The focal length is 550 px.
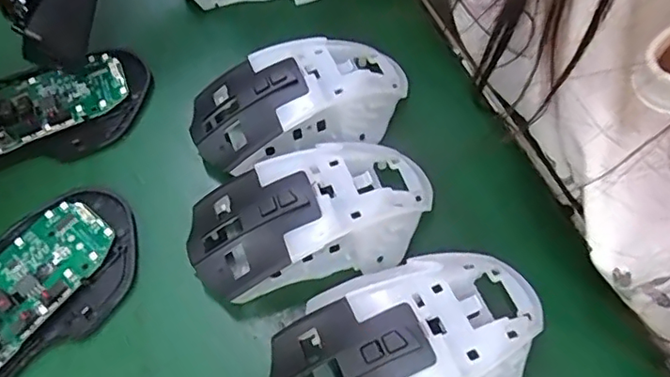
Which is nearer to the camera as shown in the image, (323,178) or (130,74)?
(323,178)

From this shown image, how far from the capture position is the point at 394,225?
0.25 meters

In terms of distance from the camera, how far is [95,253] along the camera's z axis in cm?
25.7

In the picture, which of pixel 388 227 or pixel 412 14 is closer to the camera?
pixel 388 227

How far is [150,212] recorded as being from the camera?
282 millimetres

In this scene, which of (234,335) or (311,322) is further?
(234,335)

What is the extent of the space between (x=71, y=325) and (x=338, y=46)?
19.0 centimetres

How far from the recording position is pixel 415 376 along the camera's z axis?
0.656 ft

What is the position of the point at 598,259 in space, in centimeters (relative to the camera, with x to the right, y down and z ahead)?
(9.7, 2.6, 20.7)

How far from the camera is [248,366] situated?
0.24 meters

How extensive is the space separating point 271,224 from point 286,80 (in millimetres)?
76

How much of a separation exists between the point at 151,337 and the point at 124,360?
1.5 centimetres

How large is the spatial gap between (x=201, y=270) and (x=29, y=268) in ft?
0.29

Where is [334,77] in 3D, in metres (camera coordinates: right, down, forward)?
(-0.001, -0.056, 0.277)

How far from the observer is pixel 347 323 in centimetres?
21.7

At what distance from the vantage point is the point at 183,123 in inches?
12.01

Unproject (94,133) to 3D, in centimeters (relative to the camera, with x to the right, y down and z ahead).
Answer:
(-13.3, -3.1, 29.8)

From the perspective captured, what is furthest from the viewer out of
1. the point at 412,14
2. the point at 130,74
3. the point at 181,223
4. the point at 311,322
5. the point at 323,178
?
the point at 412,14

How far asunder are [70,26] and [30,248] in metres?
0.12

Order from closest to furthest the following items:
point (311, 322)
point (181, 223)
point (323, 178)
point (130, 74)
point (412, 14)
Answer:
point (311, 322) → point (323, 178) → point (181, 223) → point (130, 74) → point (412, 14)

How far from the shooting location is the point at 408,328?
206 mm

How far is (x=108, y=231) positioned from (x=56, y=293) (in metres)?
0.04

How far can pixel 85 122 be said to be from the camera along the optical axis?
11.83 inches
